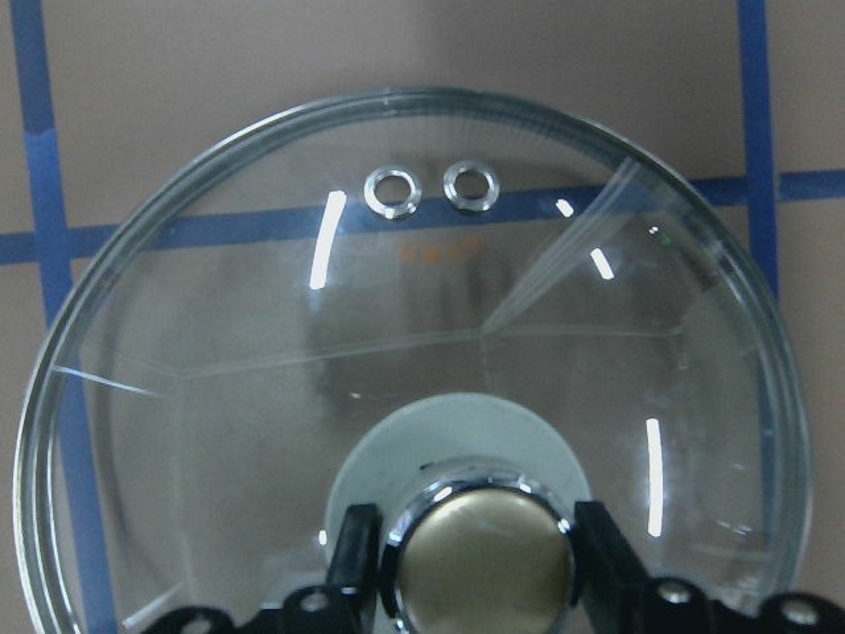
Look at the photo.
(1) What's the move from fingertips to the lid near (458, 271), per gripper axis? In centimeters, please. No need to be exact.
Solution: 0 to the left, 7 up, 5 forward
